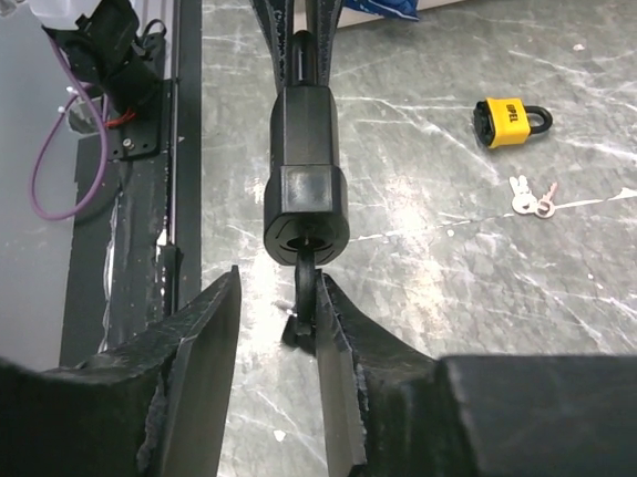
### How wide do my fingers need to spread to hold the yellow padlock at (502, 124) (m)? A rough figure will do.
0.05 m

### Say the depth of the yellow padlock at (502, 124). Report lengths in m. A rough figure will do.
0.42 m

